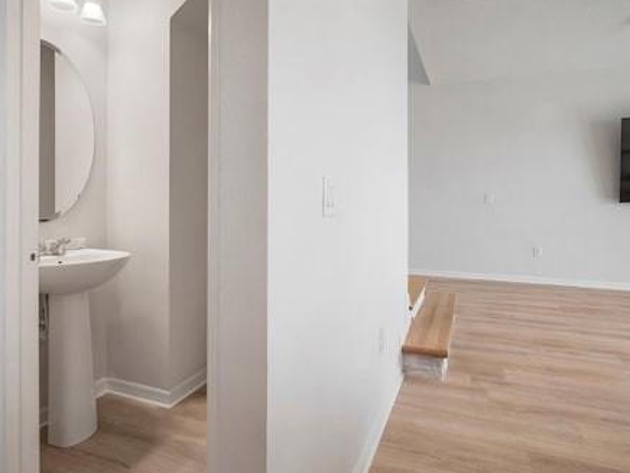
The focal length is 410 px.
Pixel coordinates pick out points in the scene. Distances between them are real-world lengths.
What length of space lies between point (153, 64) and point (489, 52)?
148 inches

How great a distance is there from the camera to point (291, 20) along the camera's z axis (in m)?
0.94

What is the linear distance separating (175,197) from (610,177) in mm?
5464

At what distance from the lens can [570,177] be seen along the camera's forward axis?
5467 millimetres

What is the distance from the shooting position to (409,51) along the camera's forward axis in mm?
4558

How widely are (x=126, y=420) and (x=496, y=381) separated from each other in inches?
85.3

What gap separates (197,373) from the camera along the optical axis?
245 centimetres

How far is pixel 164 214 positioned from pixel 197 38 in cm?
105

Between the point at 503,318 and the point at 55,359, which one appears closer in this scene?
the point at 55,359

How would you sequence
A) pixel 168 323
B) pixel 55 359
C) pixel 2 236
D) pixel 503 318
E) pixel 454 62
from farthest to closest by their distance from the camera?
pixel 454 62, pixel 503 318, pixel 168 323, pixel 55 359, pixel 2 236

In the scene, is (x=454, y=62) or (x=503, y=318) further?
(x=454, y=62)

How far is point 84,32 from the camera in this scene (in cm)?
207

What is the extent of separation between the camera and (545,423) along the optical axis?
87.8 inches

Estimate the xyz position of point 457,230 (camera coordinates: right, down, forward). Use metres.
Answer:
(2.04, -0.10, 6.04)

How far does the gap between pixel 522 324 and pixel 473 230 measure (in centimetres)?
227

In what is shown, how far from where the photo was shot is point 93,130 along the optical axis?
2.16m

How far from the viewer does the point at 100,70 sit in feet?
7.19

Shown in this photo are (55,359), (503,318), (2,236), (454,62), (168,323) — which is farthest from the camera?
(454,62)

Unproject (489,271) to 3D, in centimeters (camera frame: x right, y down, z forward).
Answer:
(243, 47, 594)

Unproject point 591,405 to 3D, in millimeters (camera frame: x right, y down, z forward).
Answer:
(1533, 930, 2429)

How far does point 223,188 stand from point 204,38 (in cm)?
184

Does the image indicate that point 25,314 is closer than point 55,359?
Yes

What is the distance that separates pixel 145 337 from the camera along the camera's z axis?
2.27m
